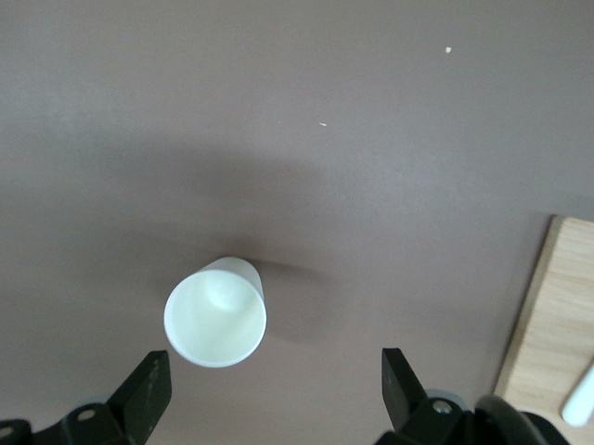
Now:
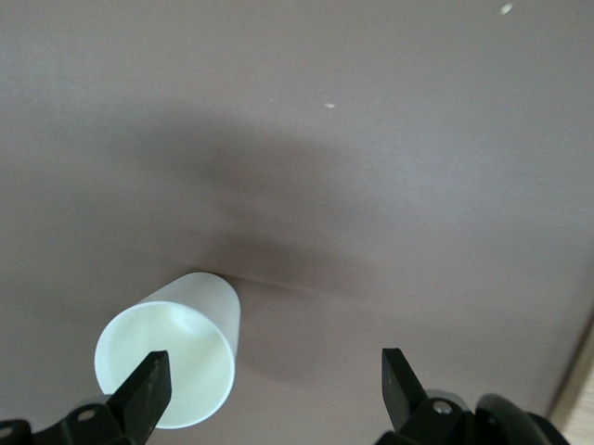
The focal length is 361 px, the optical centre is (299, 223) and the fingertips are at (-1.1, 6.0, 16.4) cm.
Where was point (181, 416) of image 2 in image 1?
[222, 359]
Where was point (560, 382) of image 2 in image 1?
[506, 344]
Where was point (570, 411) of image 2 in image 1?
[513, 363]
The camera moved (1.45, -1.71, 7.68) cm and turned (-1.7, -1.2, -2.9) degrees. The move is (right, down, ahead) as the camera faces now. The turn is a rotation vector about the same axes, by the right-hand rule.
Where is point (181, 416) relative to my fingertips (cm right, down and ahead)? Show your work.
Match in image 1: (222, 359)
Lens distortion: small
Corrected for the turn = (222, 359) rotated by (1.7, 1.2, 2.9) degrees = (224, 343)
Disparity in y = 343 − 416 = -73 px
Pixels from centre = 343 − 223 = 120 px
Depth = (focal length × move down − pixels from centre × move ahead) ÷ disparity = (361 × (-1.71) − 120 × 7.68) ÷ (-73) = (-617.31 − 921.6) ÷ (-73) = -1538.91 ÷ (-73) = 21.1 cm
Right of the camera ≈ -7.0 cm
Down from the camera ≈ 11.4 cm
Offset = (right, down, depth) − fingertips = (-7.0, 11.4, 21.1) − (-1.1, 6.0, 16.4) = (-5.9, 5.4, 4.7) cm
Between the fingers? no
